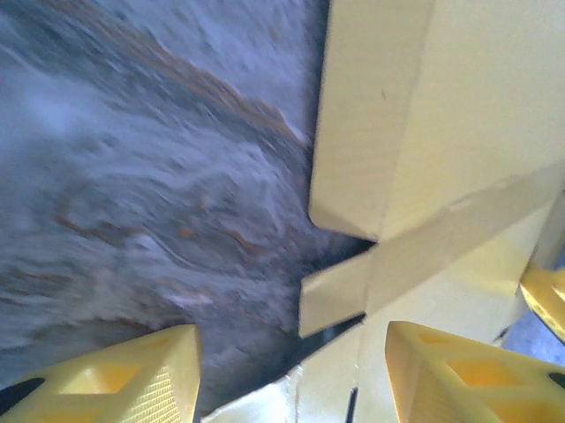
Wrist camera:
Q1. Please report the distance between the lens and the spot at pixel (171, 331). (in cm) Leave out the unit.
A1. 8.4

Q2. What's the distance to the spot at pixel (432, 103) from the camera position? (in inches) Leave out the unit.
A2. 4.2

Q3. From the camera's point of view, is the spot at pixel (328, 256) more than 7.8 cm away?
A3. yes

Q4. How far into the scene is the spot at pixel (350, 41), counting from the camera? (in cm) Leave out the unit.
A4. 8.3

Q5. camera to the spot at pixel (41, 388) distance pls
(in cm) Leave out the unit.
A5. 6.1

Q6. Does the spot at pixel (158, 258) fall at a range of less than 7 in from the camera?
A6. yes

